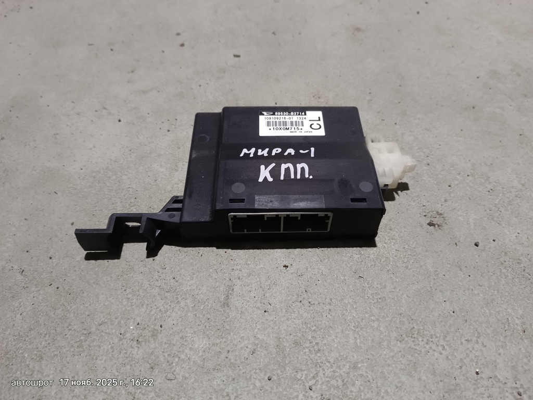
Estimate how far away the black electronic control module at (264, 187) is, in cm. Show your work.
Opposite edges: (74, 232), (384, 213)
Real size ≈ 24.2 cm
Apparent size = √((384 - 74)² + (232 - 213)²) = 311 px
Focal length ≈ 380 px
Depth = focal length · real size / apparent size = 380 · 24.2 / 311 = 29.6 cm
